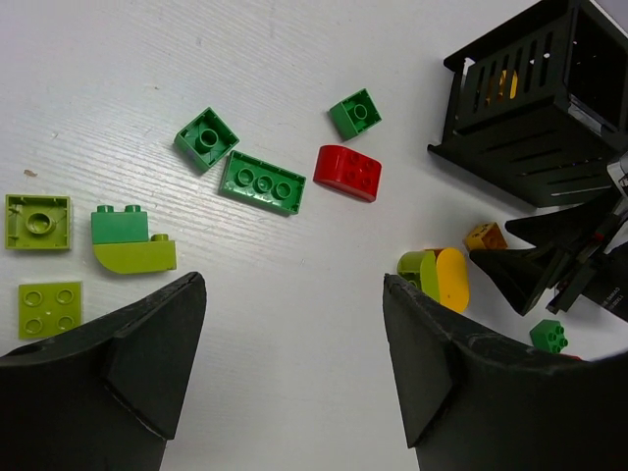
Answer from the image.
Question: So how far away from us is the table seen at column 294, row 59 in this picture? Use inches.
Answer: 13.0 inches

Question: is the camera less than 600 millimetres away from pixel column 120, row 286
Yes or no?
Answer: yes

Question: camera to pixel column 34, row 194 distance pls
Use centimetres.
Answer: 24.1 centimetres

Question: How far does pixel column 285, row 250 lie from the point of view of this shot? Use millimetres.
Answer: 317 millimetres

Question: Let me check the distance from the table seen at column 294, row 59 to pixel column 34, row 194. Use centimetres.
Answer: 22.4 centimetres

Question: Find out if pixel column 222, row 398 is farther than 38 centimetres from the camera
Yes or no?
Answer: no

